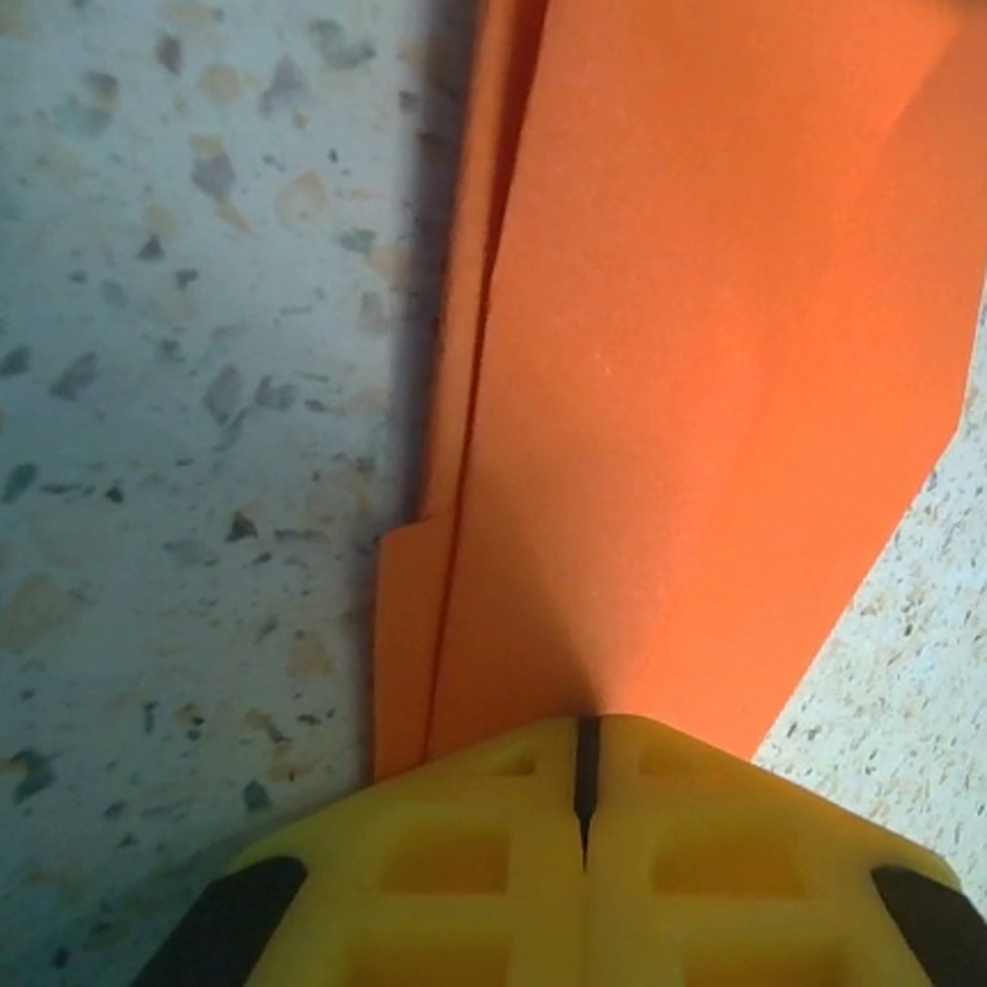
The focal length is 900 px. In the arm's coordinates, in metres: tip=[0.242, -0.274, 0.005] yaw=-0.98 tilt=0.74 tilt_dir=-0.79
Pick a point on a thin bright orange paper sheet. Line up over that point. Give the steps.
Thin bright orange paper sheet: at (744, 90)
Going straight down, the gripper lands at: (572, 753)
Error right in the image ≈ 0.018 m
Error up in the image ≈ 0.066 m
Image right, in the arm's axes = (cos(yaw), sin(yaw)) = (cos(-0.98), sin(-0.98)) = (0.557, -0.830)
Image up, in the arm's axes = (-sin(yaw), cos(yaw)) = (0.830, 0.557)
Move = error right × image right + error up × image up = 0.018 × (0.557, -0.830) + 0.066 × (0.830, 0.557) = (0.065, 0.022) m
Target = tip + move = (0.242, -0.274) + (0.065, 0.022) = (0.307, -0.252) m
Length of the move = √(0.065² + 0.022²) = 0.069 m
Lined up to begin with (within 0.02 m)? 0.069 ≥ 0.02, so no
